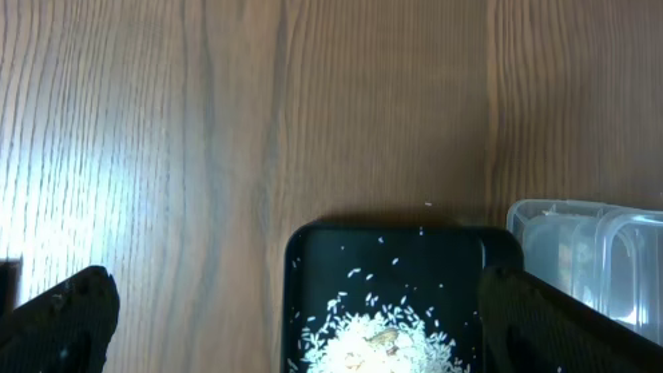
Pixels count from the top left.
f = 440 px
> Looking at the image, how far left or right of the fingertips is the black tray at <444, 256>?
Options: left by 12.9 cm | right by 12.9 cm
right by 12.9 cm
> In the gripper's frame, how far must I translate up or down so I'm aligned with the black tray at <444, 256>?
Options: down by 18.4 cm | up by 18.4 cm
down by 18.4 cm
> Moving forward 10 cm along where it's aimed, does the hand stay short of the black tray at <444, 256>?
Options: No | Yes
Yes
